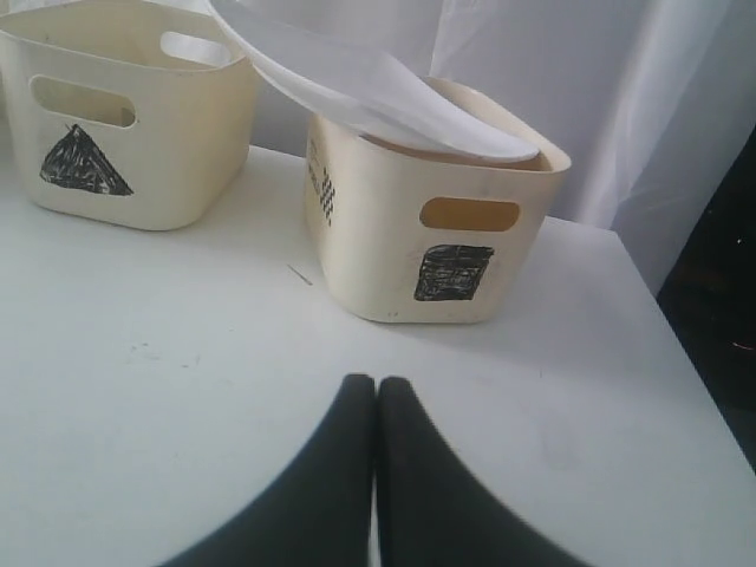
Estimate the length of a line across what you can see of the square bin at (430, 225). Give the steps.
Physical size ~ 20.5 cm
Edge pixels: (308, 148), (525, 257)
Apparent size = sqrt((525 - 308)**2 + (257 - 148)**2) = 243 px
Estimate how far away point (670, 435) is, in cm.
41.0
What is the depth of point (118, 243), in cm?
48.4
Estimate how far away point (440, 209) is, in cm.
40.4
